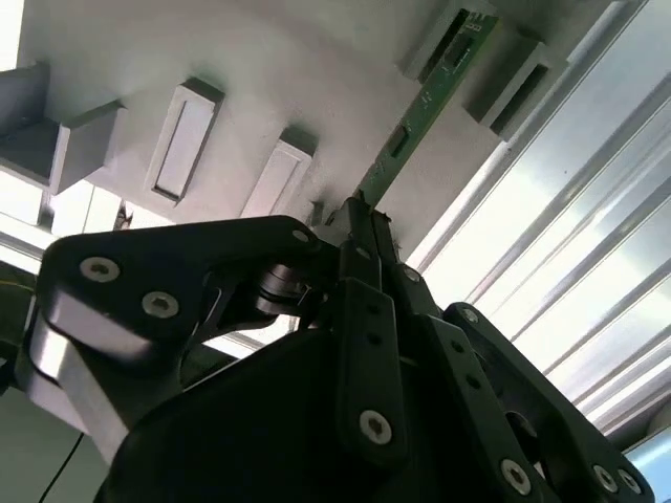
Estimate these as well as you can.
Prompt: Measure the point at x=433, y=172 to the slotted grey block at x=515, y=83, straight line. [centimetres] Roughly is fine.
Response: Approximately 6 cm.

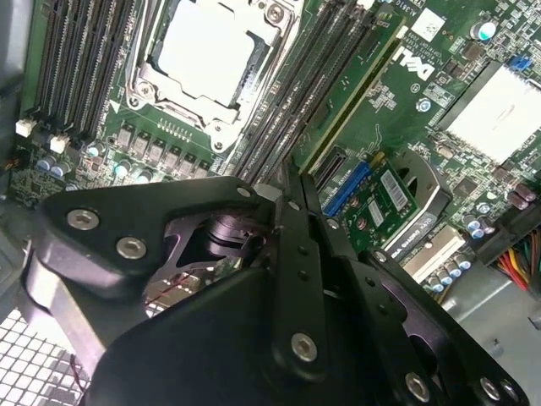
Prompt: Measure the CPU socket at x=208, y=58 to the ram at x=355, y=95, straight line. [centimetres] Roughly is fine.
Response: Approximately 8 cm.

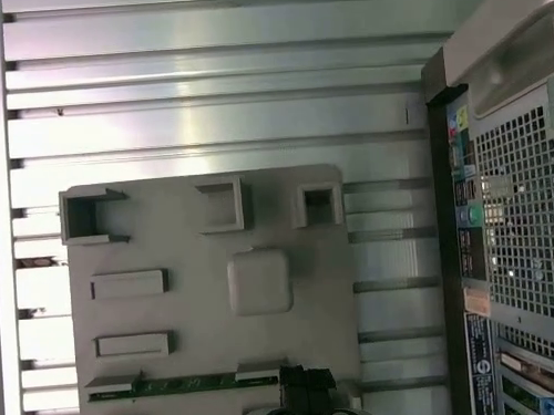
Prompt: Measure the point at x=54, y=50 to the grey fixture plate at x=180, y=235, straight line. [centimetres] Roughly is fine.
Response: Approximately 18 cm.

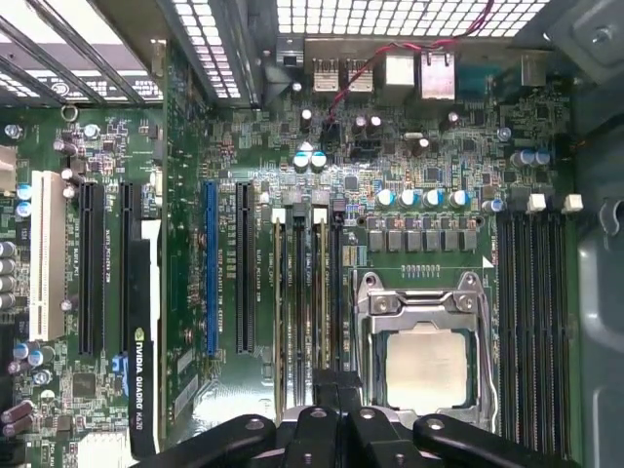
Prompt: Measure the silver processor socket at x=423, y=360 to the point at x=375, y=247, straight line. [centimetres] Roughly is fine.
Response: Approximately 7 cm.

